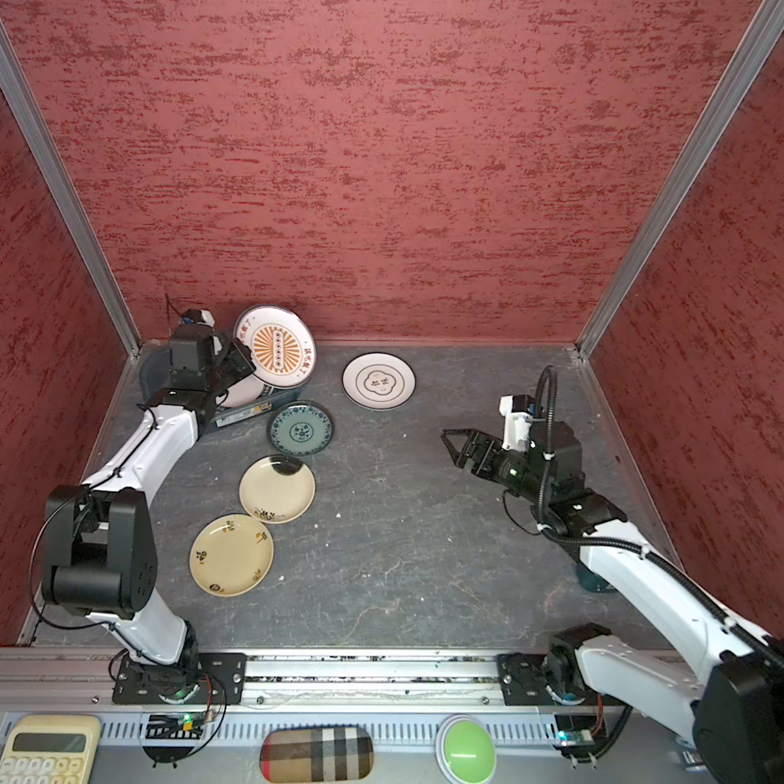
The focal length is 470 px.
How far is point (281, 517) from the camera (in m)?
0.927
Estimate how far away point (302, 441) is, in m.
1.052
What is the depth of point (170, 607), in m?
0.826
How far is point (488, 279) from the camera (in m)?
1.127
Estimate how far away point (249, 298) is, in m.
1.171
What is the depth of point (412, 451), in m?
1.048
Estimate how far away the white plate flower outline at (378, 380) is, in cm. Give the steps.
Physical size ≈ 18.8 cm
Endpoints: (340, 380), (417, 380)
Size in pixels = 417 − 340 = 77 px
Distance = focal length × physical size / size in pixels = 470 × 18.8 / 77 = 114.8 cm
